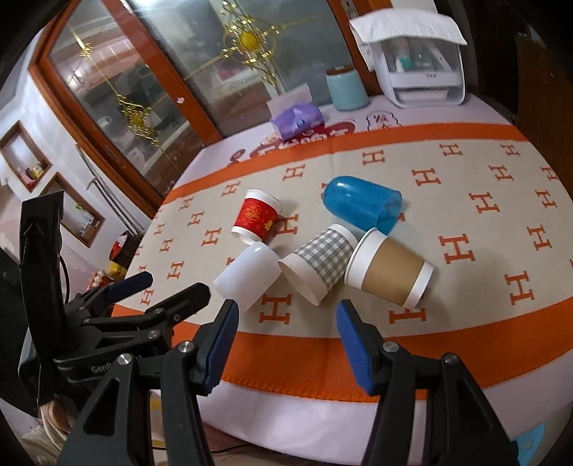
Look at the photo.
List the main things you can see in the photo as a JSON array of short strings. ["red cup", "blue cup", "white cup", "grey checked cup", "tan cup", "patterned tablecloth", "black gripper", "white container with a cloth on top"]
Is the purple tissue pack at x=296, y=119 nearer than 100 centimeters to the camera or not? Yes.
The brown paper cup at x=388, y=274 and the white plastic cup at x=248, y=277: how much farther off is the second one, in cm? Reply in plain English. The gap is 8.1 centimeters.
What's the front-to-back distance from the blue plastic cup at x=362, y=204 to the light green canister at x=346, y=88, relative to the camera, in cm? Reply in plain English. Close to 21.6 centimeters.
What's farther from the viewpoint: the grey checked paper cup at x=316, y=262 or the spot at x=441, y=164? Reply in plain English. Probably the spot at x=441, y=164.
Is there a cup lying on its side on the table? Yes, at least one cup is lying on its side on the table.
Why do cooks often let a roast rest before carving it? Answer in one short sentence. Resting helps the meat keep more of its juices when it is cut.
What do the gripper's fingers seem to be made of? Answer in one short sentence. They seem to be made of black plastic.
